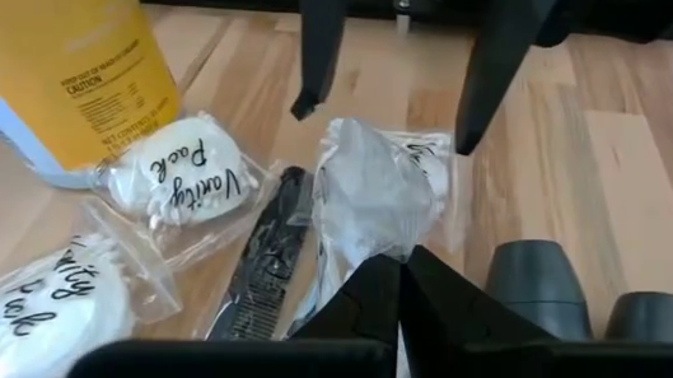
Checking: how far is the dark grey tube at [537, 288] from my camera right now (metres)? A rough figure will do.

The depth is 0.18 m.

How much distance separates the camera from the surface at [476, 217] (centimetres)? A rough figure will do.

Roughly 25 cm.

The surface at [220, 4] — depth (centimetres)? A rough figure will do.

The surface at [220, 4] sits about 41 cm away.

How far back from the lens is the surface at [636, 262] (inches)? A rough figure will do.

The camera is 9 in from the surface at [636, 262].

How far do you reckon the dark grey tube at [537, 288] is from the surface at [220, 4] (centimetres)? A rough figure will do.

Roughly 39 cm in a straight line.

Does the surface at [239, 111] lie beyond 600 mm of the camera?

No

